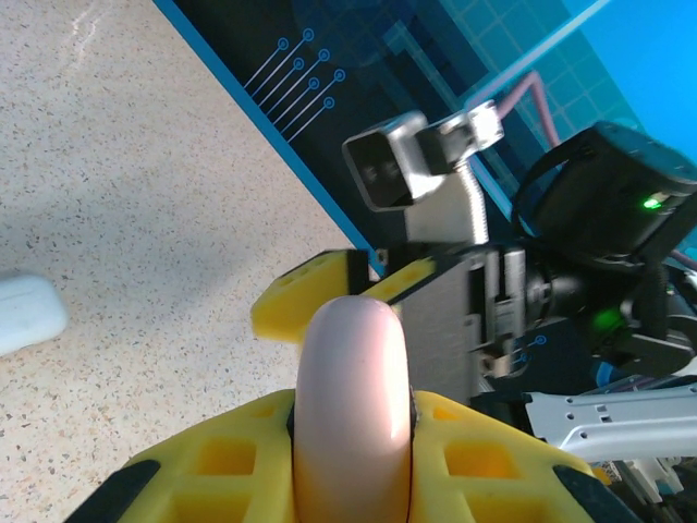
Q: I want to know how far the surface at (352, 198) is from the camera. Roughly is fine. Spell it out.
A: seventy centimetres
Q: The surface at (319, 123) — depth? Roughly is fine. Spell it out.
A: sixty-seven centimetres
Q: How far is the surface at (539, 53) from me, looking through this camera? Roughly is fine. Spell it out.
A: fifty-five centimetres
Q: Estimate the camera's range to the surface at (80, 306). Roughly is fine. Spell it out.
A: thirty centimetres
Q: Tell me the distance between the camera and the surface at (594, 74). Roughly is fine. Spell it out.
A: fifty-four centimetres
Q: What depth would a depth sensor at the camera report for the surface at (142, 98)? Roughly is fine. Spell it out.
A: forty-seven centimetres
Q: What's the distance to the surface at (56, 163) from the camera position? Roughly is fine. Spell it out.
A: thirty-five centimetres
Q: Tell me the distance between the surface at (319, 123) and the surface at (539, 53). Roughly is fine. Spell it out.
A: thirty-two centimetres
